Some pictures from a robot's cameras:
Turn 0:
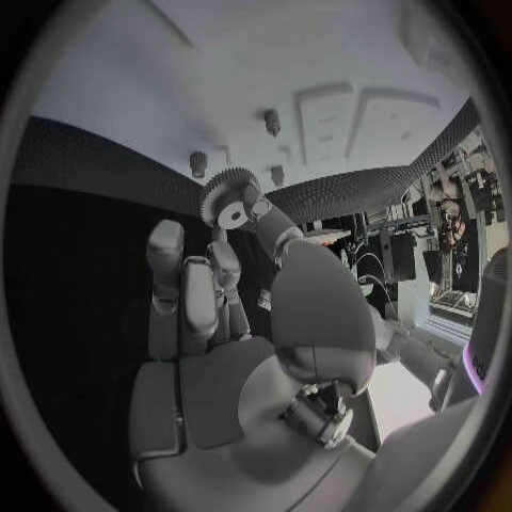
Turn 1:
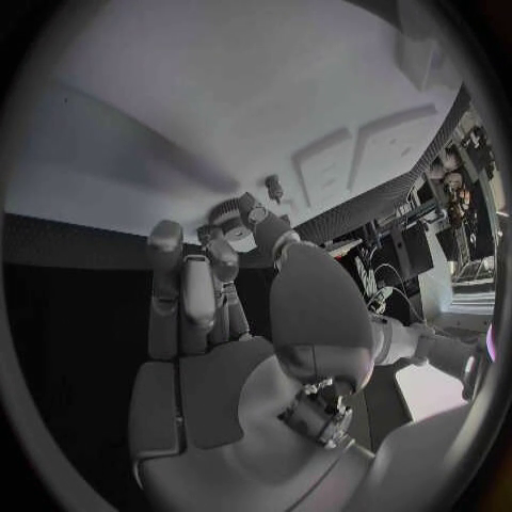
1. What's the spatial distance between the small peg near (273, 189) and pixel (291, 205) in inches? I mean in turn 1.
3.0 inches
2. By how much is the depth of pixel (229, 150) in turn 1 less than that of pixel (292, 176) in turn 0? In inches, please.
5.7 inches
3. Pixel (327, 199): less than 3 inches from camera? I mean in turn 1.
No
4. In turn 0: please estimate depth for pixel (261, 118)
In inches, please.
4.5 inches
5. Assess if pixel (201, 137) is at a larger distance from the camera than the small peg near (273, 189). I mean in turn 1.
No
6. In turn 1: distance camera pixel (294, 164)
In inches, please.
4.5 inches
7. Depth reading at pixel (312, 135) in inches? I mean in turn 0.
5.2 inches
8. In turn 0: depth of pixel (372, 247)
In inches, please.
39.6 inches
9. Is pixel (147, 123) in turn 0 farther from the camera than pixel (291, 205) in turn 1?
No
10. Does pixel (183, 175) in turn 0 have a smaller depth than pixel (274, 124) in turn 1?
No
